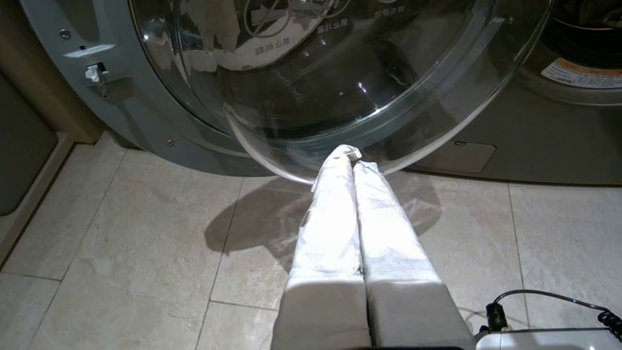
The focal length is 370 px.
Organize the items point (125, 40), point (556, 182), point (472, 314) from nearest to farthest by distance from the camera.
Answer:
point (125, 40) → point (472, 314) → point (556, 182)

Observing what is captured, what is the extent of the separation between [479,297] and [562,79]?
0.469m

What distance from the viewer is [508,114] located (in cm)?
73.4

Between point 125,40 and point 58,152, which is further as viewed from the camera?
point 58,152

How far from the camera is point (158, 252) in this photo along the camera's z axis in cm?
85.8

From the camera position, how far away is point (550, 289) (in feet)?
2.570

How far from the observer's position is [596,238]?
0.846 metres

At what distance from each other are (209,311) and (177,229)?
0.221 meters

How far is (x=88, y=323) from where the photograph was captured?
77.5 cm

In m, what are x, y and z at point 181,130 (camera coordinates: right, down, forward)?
(-0.145, -0.050, 0.414)

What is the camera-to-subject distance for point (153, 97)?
14.28 inches

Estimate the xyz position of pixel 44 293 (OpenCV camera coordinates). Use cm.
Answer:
(-59.5, 26.5, 81.0)

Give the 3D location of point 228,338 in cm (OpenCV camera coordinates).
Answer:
(-17.2, 34.1, 75.2)

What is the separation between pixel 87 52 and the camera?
30.2cm

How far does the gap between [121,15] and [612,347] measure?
0.699 meters

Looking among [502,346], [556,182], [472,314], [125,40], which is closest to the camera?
[125,40]

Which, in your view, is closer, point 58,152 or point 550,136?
point 550,136

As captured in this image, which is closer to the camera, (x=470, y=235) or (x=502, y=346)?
(x=502, y=346)

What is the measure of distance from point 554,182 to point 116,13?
0.996m

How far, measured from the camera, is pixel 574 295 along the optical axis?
77.4 centimetres

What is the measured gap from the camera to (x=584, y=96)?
0.680m

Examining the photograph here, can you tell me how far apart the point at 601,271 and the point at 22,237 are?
135.8 cm

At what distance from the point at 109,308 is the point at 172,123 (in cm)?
59.7
